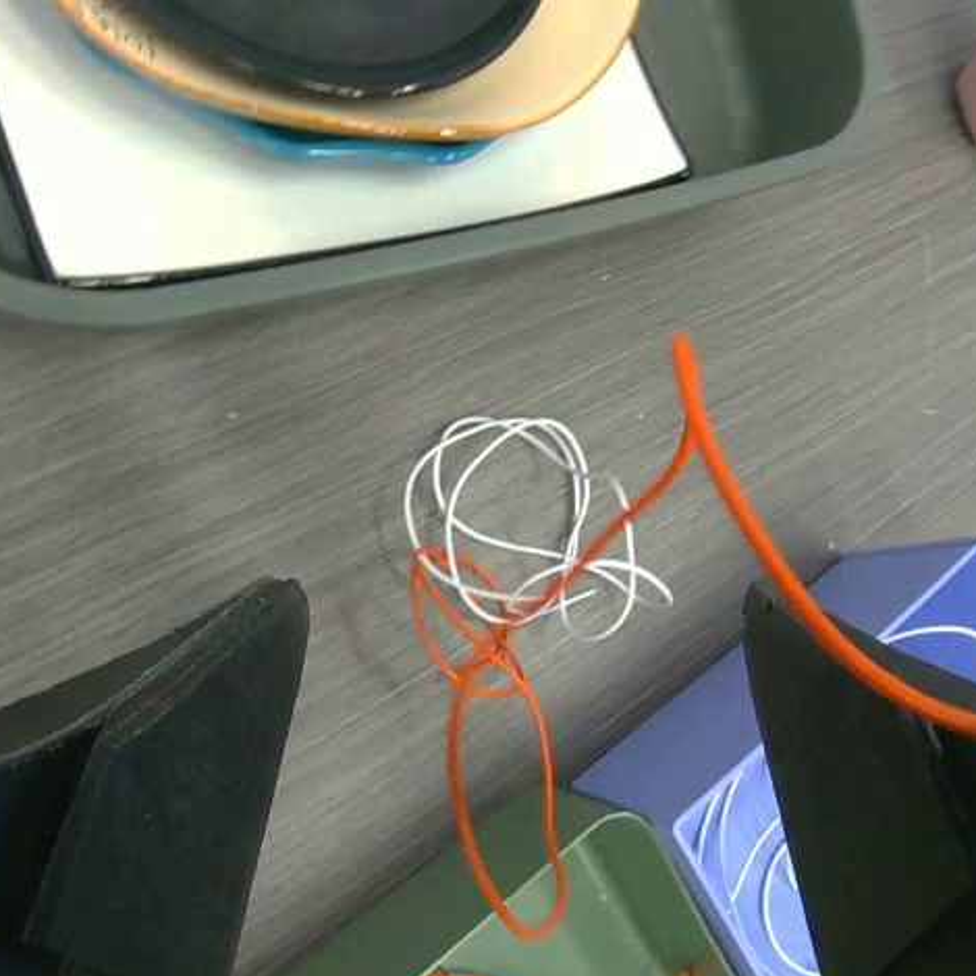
claw tip to the green tray at column 630, row 933 distance (inches): 8
